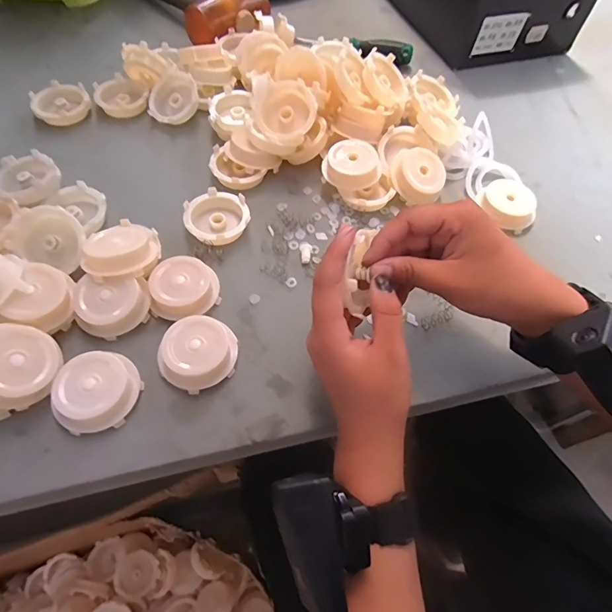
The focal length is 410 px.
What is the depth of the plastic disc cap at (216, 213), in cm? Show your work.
Endpoints: (182, 217), (250, 217)
Actual size ≈ 6.2 cm
Apparent size = 250 - 182 = 68 px
Distance from the camera = focal length * actual size / apparent size = 410 * 6.2 / 68 = 37.4 cm
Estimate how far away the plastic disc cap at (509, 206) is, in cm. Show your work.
Endpoints: (490, 182), (530, 226)
Actual size ≈ 5.9 cm
Apparent size = sqrt((530 - 490)^2 + (226 - 182)^2) = 59 px
Distance from the camera = focal length * actual size / apparent size = 410 * 5.9 / 59 = 41.0 cm
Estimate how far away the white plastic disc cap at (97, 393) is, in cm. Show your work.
Endpoints: (51, 388), (143, 388)
Actual size ≈ 6.5 cm
Apparent size = 143 - 51 = 92 px
Distance from the camera = focal length * actual size / apparent size = 410 * 6.5 / 92 = 29.0 cm
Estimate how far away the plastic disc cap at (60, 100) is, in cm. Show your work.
Endpoints: (29, 103), (91, 103)
Actual size ≈ 6.8 cm
Apparent size = 91 - 29 = 62 px
Distance from the camera = focal length * actual size / apparent size = 410 * 6.8 / 62 = 45.0 cm
